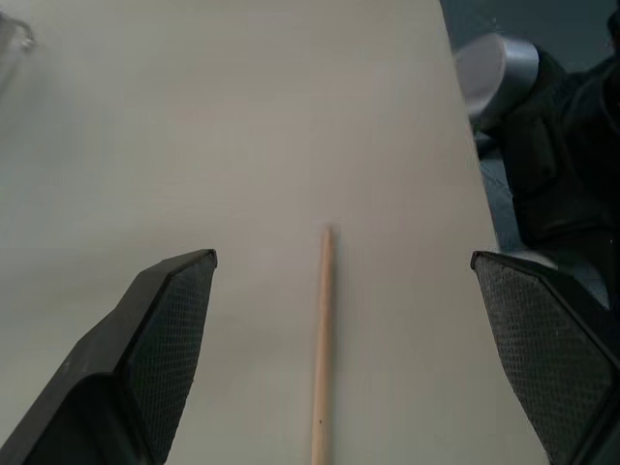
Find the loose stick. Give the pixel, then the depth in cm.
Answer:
[320, 350], 17.1 cm

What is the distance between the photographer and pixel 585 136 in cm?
26.9

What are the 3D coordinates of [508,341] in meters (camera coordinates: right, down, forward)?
(0.045, 0.024, 0.086)

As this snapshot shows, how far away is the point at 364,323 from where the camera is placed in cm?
17.7

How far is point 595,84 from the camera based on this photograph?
259 millimetres

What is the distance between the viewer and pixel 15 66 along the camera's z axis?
21.9 centimetres

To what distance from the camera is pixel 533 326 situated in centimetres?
7.6

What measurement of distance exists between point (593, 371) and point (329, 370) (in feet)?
0.397

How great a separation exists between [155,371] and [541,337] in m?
0.072

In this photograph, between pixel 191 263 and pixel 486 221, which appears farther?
pixel 486 221

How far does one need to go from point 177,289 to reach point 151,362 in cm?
1.6

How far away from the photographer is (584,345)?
2.44 inches

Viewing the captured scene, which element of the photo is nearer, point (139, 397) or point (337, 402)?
point (139, 397)

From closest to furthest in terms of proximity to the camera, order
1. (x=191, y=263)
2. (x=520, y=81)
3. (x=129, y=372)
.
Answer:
(x=129, y=372), (x=191, y=263), (x=520, y=81)

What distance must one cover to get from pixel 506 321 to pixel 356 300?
0.096 m

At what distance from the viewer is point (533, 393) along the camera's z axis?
0.076 m

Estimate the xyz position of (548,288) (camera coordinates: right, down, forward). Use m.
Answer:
(0.045, 0.010, 0.072)

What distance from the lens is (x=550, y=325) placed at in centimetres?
7.1
